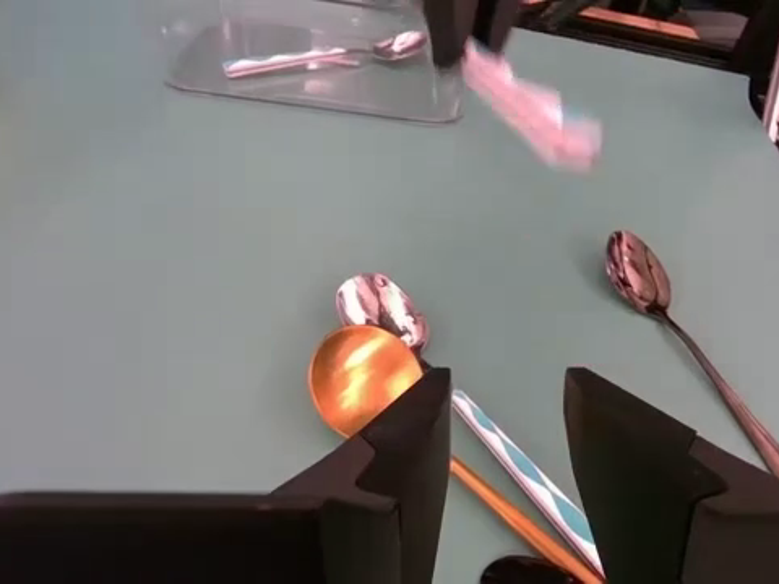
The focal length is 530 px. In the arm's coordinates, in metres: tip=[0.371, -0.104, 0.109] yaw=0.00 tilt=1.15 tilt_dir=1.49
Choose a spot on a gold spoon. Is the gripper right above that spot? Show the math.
Gold spoon: pixel (359, 373)
Where the gripper would land: (430, 574)
Gap right in the image ≈ -0.035 m
Gap up in the image ≈ 0.065 m
Image right, in the arm's axes = (cos(yaw), sin(yaw)) = (cos(0.00), sin(0.00)) = (1.000, 0.000)
Image up, in the arm's axes = (-sin(yaw), cos(yaw)) = (0.000, 1.000)
Move = gap right * image right + gap up * image up = -0.035 * (1.000, 0.000) + 0.065 * (0.000, 1.000) = (-0.035, 0.065) m
Goal = tip + move = (0.371, -0.104) + (-0.035, 0.065) = (0.336, -0.039) m
Distance to move = sqrt((-0.035)^2 + 0.065^2) = 0.074 m
Lined up (within 0.02 m)? 0.074 >= 0.02, so no
